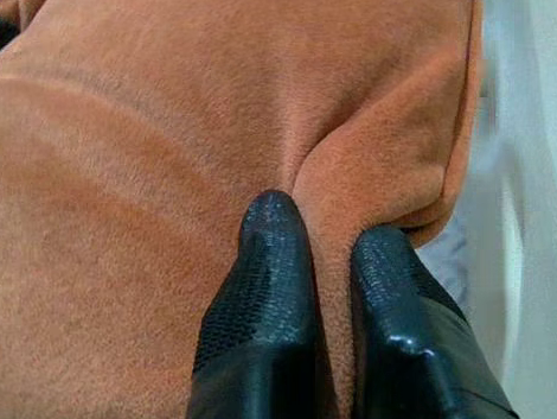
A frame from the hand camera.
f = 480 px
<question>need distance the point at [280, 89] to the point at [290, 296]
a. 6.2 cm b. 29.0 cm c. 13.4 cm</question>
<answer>a.</answer>
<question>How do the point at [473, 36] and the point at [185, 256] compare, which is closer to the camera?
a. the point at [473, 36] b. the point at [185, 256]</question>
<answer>b.</answer>
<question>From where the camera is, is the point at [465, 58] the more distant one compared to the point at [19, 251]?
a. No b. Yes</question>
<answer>b.</answer>
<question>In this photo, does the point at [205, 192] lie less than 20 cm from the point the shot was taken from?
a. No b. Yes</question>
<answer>b.</answer>
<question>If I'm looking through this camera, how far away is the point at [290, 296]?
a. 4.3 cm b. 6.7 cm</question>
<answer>b.</answer>
